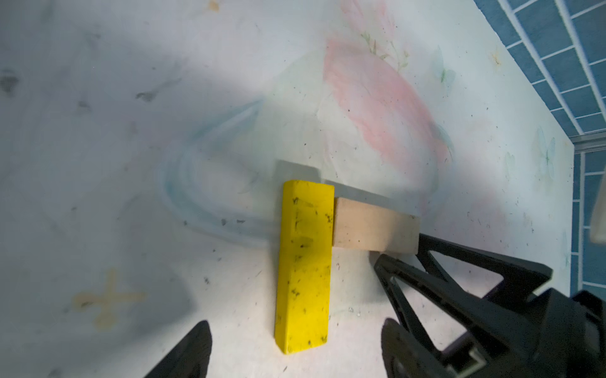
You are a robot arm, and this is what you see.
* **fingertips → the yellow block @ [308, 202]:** 5.9 cm
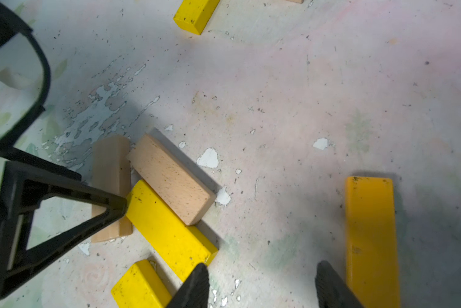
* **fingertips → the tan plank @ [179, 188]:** 10.7 cm
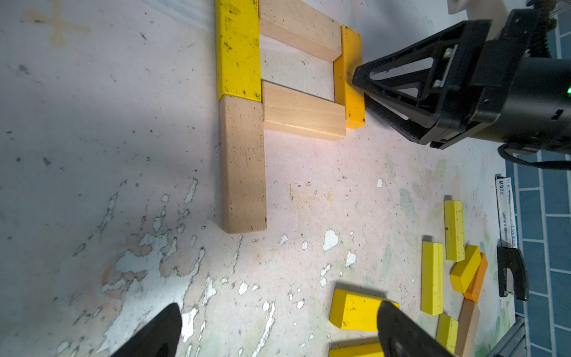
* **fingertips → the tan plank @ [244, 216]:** 5.9 cm
